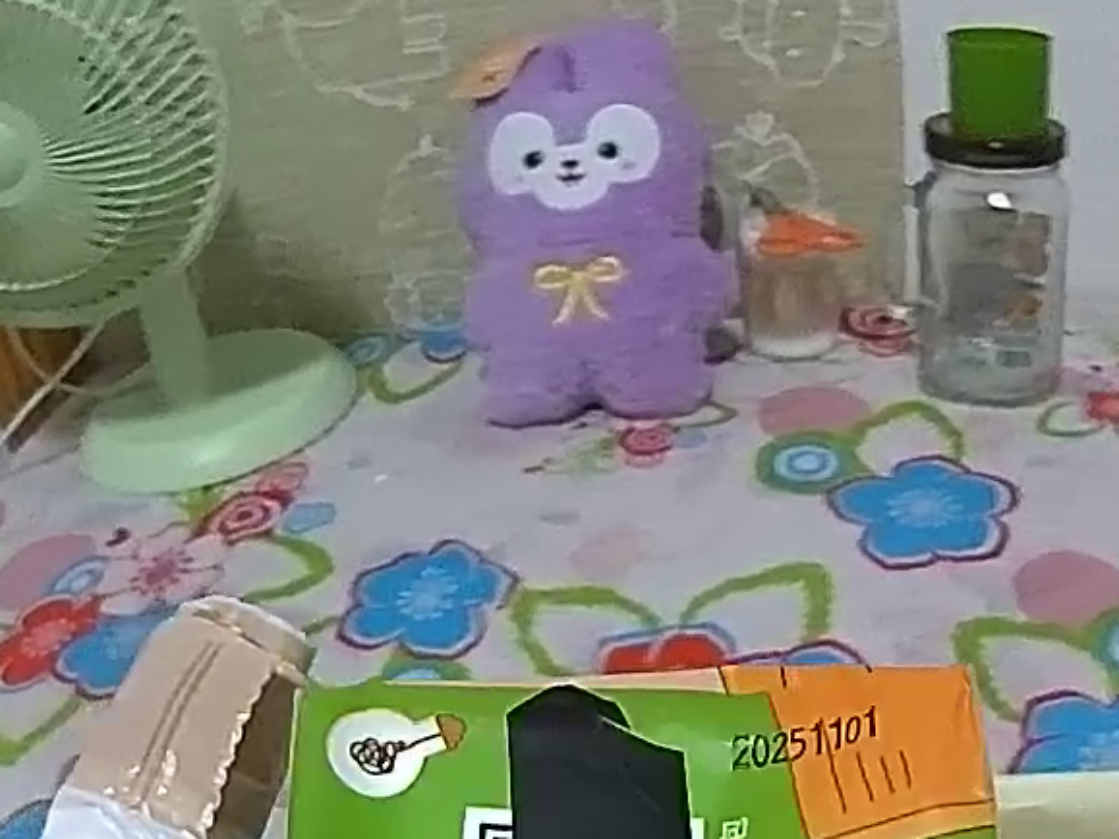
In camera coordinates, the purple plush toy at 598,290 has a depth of 59 centimeters.
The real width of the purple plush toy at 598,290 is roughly 12 centimeters.
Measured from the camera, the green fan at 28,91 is 45 centimeters away.
